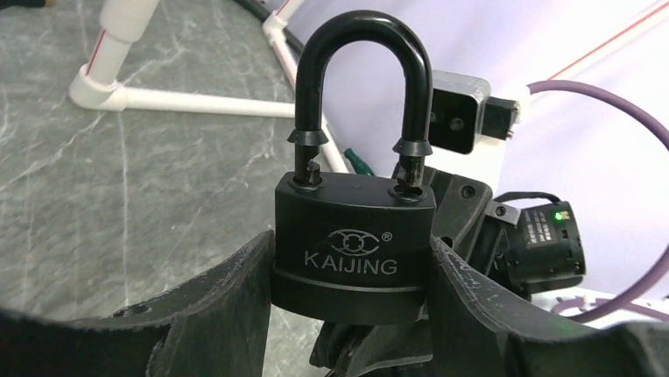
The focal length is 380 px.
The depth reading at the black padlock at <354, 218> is 4.6 in.
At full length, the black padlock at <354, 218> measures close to 3.8 in.
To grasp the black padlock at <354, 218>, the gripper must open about 1.6 in.
